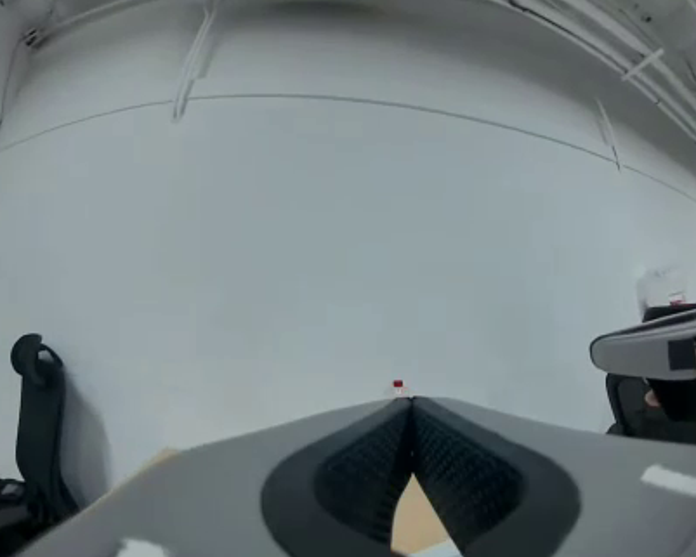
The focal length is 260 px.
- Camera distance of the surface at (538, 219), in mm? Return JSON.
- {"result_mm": 1011}
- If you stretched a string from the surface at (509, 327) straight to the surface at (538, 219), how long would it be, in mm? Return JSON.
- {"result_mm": 564}
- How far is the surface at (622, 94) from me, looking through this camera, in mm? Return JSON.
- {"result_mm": 1395}
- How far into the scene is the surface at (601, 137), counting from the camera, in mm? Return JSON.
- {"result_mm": 1197}
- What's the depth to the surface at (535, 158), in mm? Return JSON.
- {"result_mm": 1077}
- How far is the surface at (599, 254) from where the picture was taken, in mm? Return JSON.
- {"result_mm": 1011}
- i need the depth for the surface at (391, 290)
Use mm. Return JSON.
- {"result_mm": 911}
